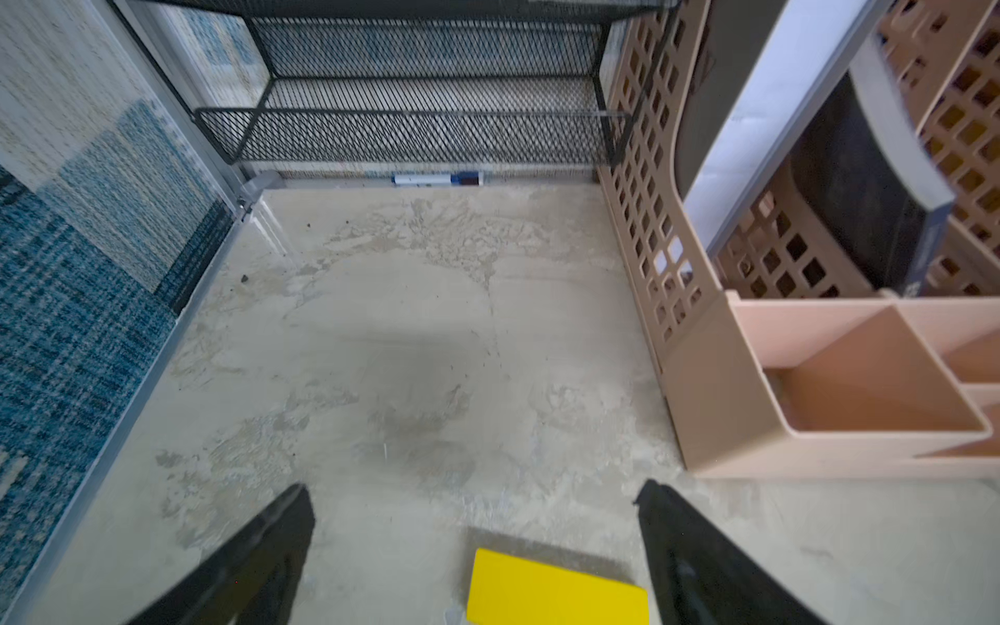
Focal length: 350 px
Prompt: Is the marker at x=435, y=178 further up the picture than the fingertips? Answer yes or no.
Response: Yes

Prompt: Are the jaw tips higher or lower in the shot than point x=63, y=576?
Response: Higher

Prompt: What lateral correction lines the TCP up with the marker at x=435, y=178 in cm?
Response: 6.3 left

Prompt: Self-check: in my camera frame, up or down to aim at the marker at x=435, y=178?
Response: up

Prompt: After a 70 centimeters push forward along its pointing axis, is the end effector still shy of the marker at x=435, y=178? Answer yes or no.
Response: No

